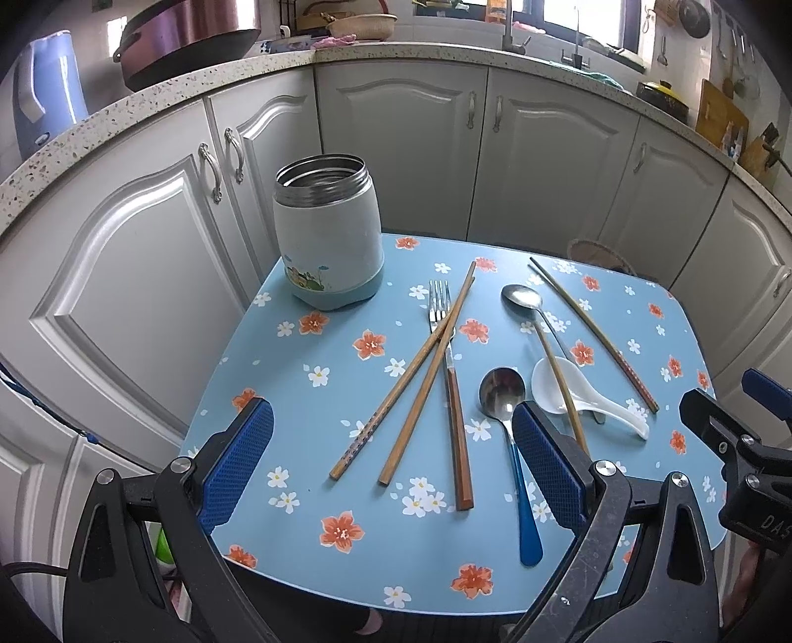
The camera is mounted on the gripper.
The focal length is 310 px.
I'm about to grab the open steel-rimmed jar. How wide is it (cm)? Tell me briefly.
Answer:
Best guess: 9.5 centimetres.
So how far away from us is the table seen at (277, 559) in this picture (cm)? Tell me briefly.
Answer:
Around 15.6 centimetres.
